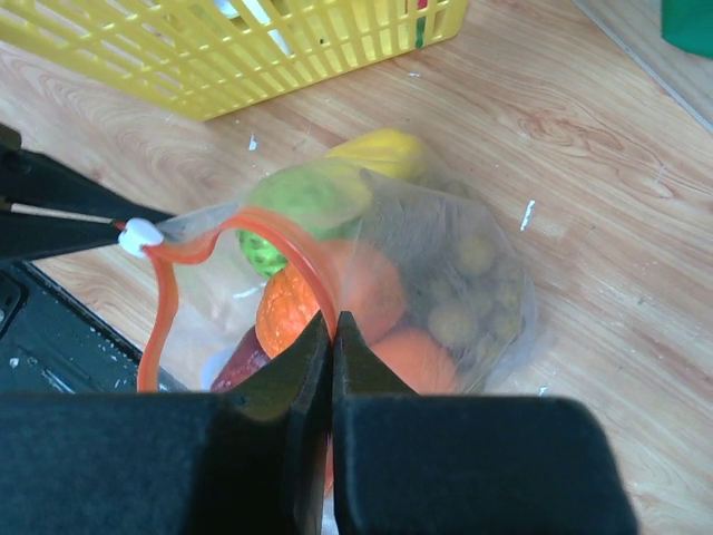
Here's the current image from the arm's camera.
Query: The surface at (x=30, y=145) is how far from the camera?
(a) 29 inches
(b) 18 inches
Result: b
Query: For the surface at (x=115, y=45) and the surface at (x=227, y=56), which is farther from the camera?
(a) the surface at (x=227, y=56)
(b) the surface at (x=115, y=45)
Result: a
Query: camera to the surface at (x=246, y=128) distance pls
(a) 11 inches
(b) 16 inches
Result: b
